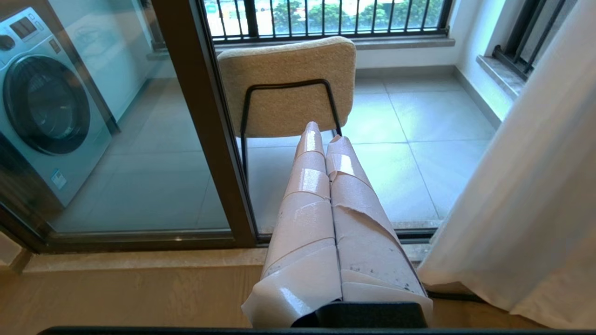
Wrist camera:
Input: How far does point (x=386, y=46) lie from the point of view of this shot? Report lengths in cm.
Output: 227.7 cm
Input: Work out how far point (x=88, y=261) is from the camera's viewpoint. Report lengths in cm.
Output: 135.8 cm
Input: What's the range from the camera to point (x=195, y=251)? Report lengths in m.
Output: 1.369 m
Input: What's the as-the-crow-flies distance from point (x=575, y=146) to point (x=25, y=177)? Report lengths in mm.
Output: 1636 mm
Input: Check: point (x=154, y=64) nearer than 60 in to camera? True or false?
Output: true
